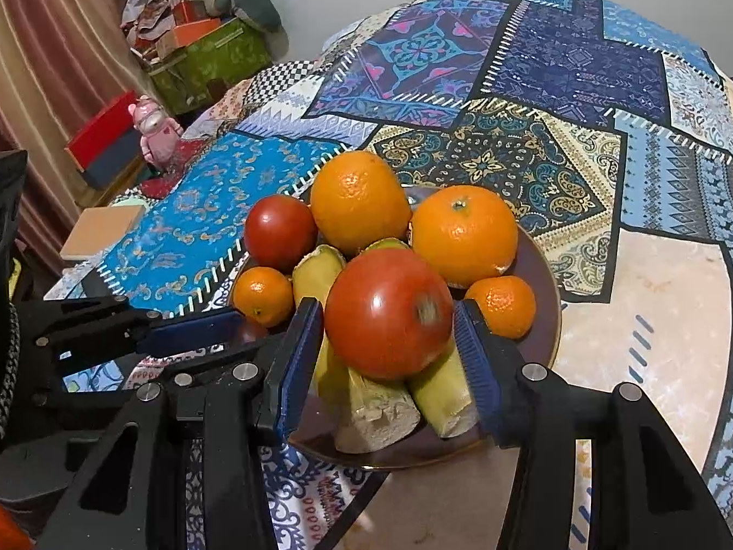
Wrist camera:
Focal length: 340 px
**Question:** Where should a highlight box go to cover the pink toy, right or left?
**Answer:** Left.

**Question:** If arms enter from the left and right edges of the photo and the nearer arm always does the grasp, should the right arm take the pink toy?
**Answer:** No.

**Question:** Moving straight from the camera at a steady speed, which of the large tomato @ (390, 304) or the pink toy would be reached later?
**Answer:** The pink toy.

